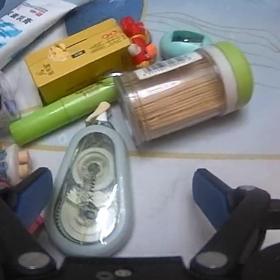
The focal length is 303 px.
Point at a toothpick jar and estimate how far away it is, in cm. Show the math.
Pixel: (183, 94)
Edges: (175, 57), (199, 123)
Size in pixels = √((199 - 175)² + (123 - 57)²) = 70 px
Actual size ≈ 4.3 cm
Depth = focal length · actual size / size in pixels = 303 · 4.3 / 70 = 18.6 cm
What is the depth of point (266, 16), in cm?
25.2
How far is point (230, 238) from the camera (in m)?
0.066
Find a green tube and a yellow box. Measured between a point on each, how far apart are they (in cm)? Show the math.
Green tube: at (62, 114), depth ≈ 20.1 cm
Yellow box: at (82, 62), depth ≈ 20.0 cm
Offset in the image plane ≈ 3.8 cm
Depth offset = 20.1 - 20.0 = 0.1 cm
Distance = √(offset in the image plane² + depth offset²) = √(3.8² + 0.1²) = 3.8 cm
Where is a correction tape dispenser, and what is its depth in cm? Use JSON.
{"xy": [92, 191], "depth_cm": 17.3}
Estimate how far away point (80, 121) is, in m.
0.212
